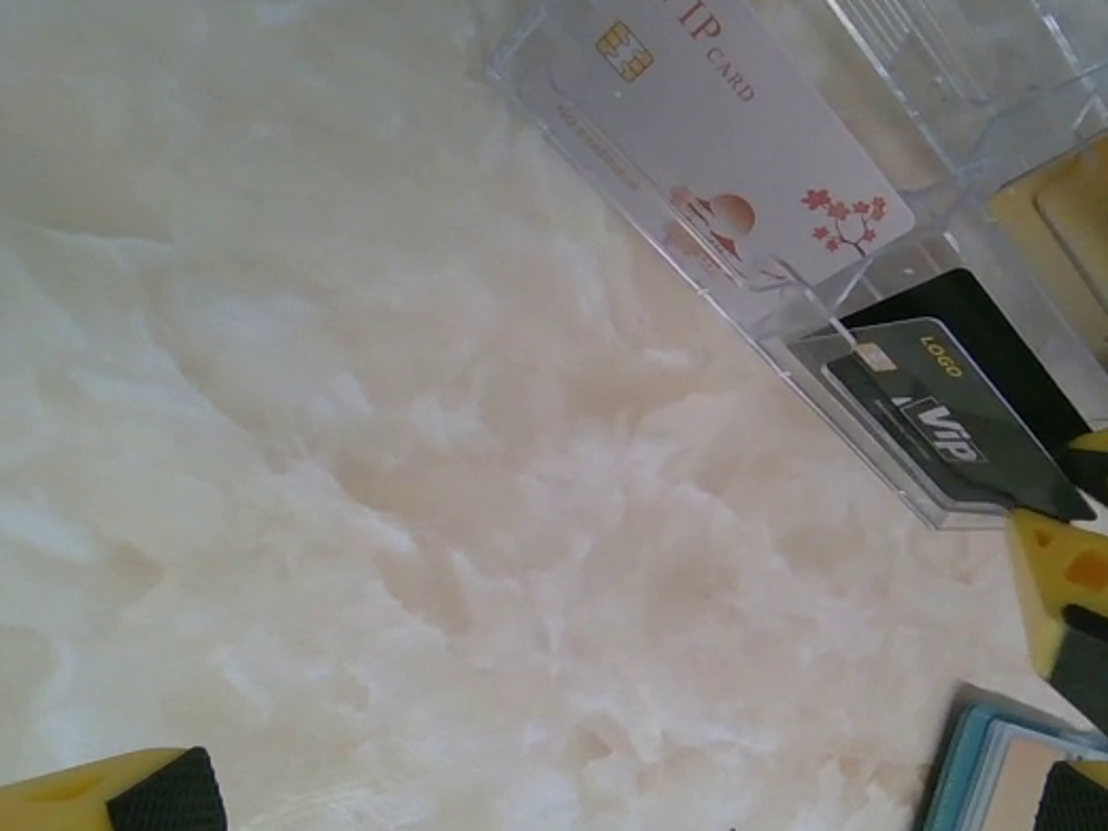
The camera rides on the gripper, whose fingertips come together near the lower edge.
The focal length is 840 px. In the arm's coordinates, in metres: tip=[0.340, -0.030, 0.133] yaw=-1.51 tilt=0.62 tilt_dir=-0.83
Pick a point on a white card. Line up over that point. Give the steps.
White card: at (722, 134)
Where the gripper would land: (380, 600)
Gap right in the picture ≈ 0.074 m
Gap up in the picture ≈ 0.110 m
Picture right, in the arm's axes = (cos(yaw), sin(yaw)) = (cos(-1.51), sin(-1.51)) = (0.061, -0.998)
Picture up, in the arm's axes = (-sin(yaw), cos(yaw)) = (0.998, 0.061)
Move = gap right · picture right + gap up · picture up = 0.074 · (0.061, -0.998) + 0.110 · (0.998, 0.061) = (0.114, -0.067) m
New position = tip + move = (0.340, -0.030) + (0.114, -0.067) = (0.454, -0.097) m
Distance to move = √(0.114² + (-0.067)²) = 0.132 m
Lined up to begin with (within 0.02 m)? 0.132 ≥ 0.02, so no
